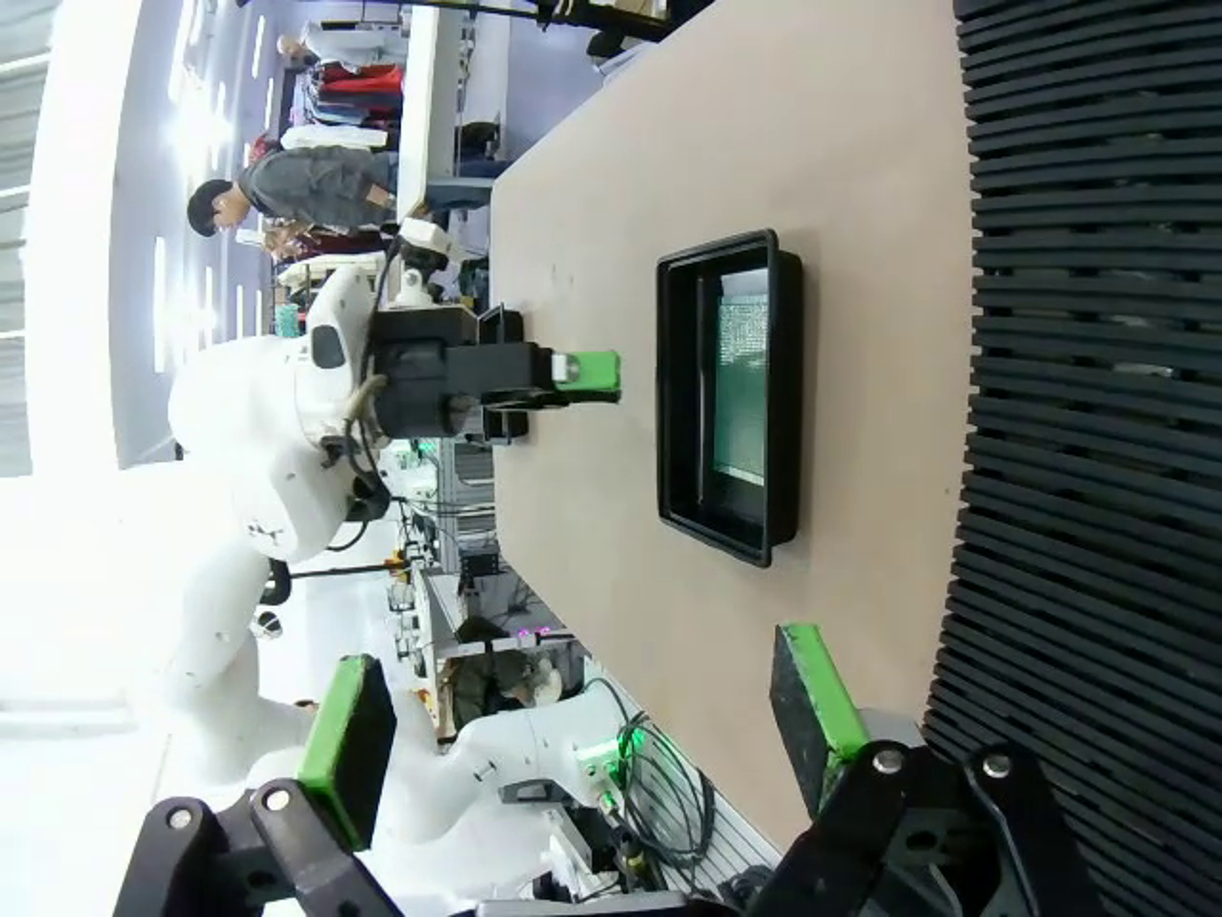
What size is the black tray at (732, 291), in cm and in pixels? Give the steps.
True size ≈ 19.2 cm
Opposite edges: (730, 239), (730, 553)
Size in pixels = 553 − 239 = 314 px
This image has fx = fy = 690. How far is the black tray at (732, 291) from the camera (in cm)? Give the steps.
Depth = focal length × true size / size in pixels = 690 × 19.2 / 314 = 42.2 cm
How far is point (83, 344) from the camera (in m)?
3.283
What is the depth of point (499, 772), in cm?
92.8
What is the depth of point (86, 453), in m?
3.380
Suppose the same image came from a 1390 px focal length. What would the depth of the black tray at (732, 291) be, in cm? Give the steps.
Depth = focal length × true size / size in pixels = 1390 × 19.2 / 314 = 85.0 cm
